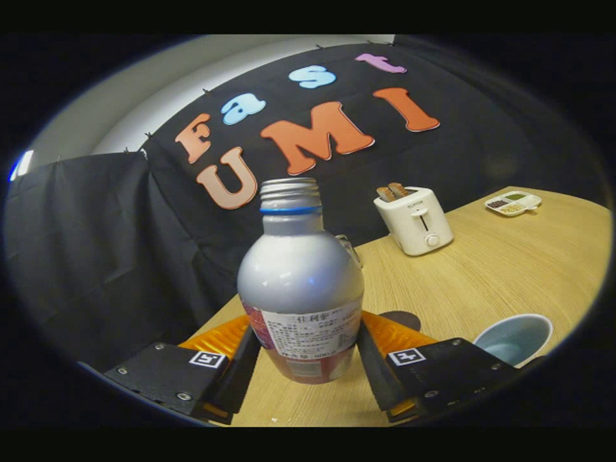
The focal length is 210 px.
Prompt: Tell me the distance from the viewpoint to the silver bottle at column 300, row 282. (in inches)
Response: about 3.4 inches

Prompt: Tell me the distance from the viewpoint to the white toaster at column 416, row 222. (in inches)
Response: about 16.3 inches

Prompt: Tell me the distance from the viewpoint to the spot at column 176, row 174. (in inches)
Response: about 36.7 inches

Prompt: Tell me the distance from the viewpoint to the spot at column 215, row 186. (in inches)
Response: about 35.7 inches

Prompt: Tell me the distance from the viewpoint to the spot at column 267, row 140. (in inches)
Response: about 30.5 inches

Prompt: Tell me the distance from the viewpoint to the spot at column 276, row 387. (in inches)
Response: about 10.0 inches

